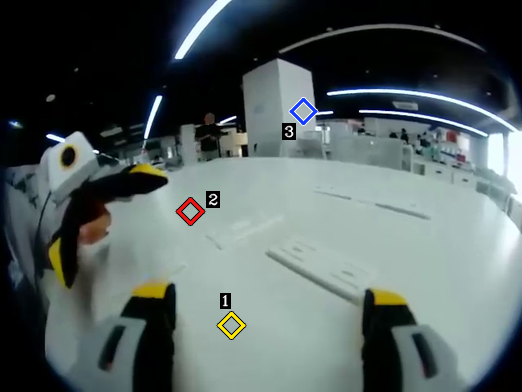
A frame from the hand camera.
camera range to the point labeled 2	337 millimetres
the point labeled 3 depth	2106 millimetres
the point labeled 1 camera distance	105 millimetres
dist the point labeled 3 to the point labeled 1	2511 millimetres
